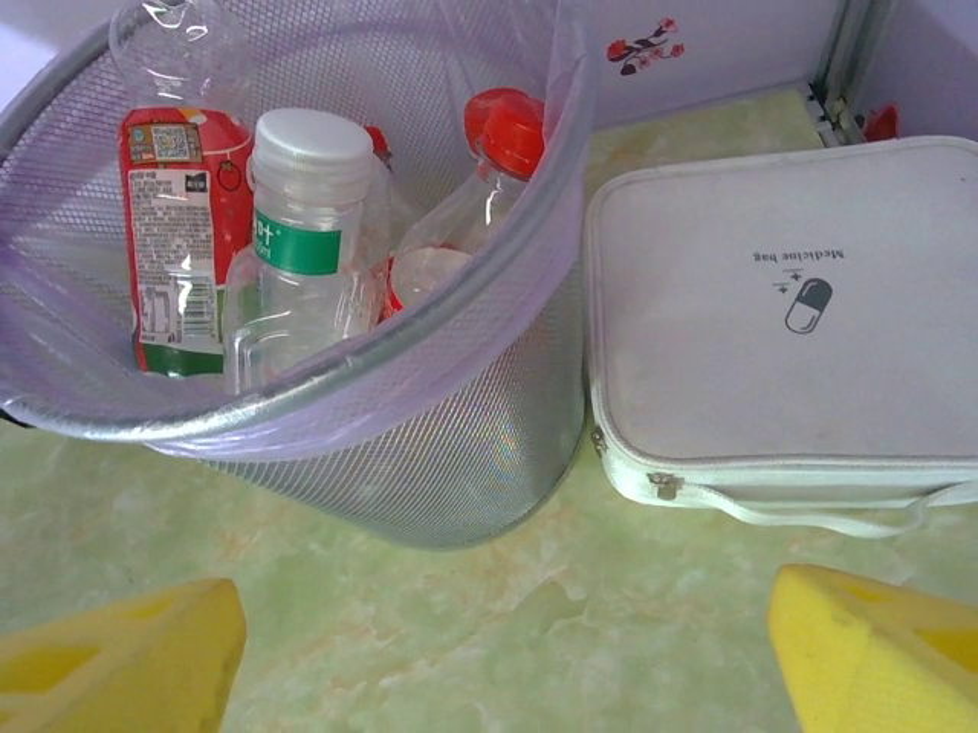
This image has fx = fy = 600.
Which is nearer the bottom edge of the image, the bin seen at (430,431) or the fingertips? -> The fingertips
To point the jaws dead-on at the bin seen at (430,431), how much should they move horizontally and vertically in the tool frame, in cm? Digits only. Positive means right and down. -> (-2.7, 4.8)
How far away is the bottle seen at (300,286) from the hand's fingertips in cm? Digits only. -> 16.7
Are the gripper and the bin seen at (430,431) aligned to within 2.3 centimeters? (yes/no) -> No
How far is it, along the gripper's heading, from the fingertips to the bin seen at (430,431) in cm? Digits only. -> 13.2
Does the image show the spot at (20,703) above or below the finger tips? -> Below
